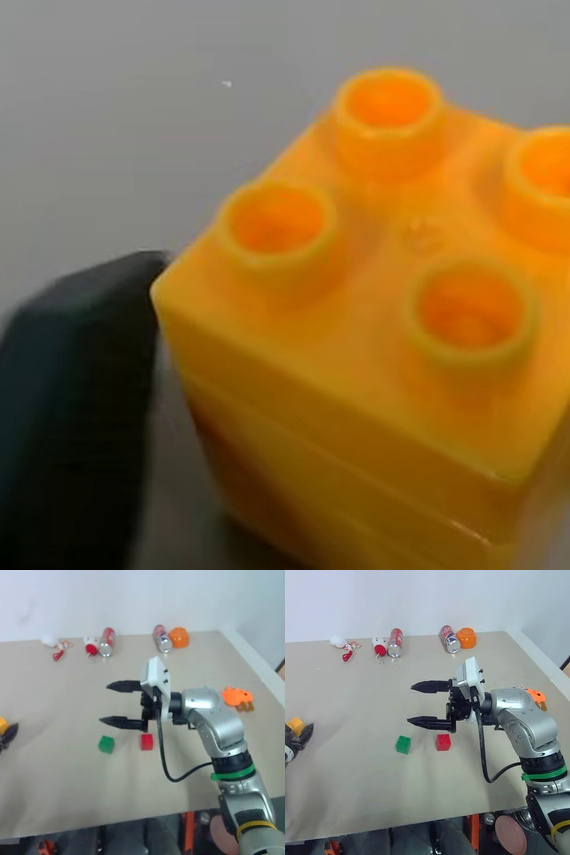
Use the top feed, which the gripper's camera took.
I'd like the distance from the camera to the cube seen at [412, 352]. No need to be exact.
Maybe 0.07 meters.
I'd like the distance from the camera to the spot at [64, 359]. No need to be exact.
Maybe 0.08 meters.
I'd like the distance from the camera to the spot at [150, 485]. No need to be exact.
Maybe 0.10 meters.
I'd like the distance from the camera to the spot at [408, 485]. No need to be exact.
Maybe 0.07 meters.
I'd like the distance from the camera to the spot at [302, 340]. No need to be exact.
Maybe 0.07 meters.
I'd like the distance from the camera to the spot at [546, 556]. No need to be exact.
Maybe 0.09 meters.
